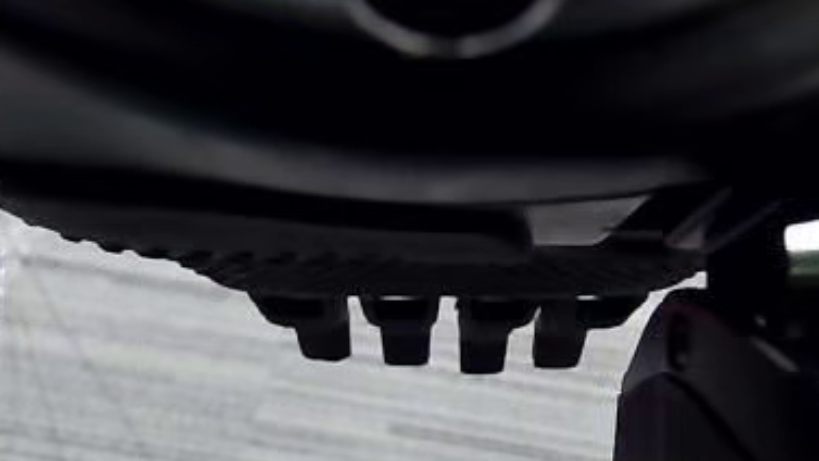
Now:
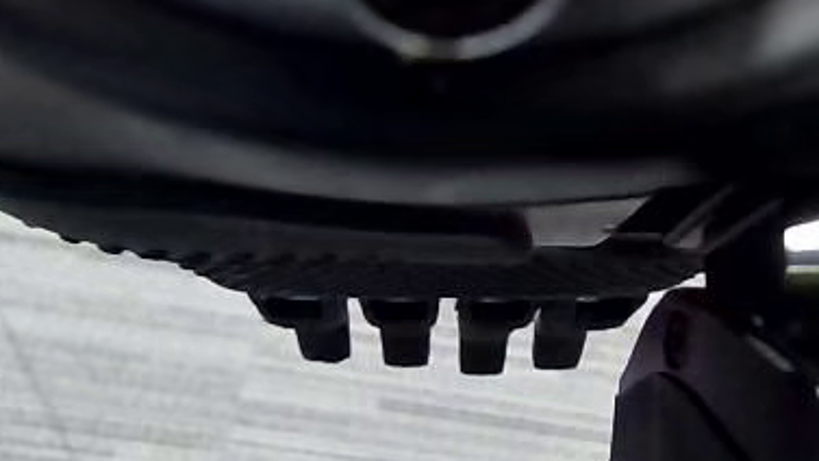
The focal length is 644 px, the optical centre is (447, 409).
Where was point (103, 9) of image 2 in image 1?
on the gripper
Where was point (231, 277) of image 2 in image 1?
on the gripper
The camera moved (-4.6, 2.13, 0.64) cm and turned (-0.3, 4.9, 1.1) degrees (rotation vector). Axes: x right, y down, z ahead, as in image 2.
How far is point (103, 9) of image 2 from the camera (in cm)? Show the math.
Match in image 1: it moves with the camera, so can't triangulate
Estimated depth ≈ 7.0 cm
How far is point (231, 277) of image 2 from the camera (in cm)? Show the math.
Match in image 1: it moves with the camera, so can't triangulate
Estimated depth ≈ 12.1 cm
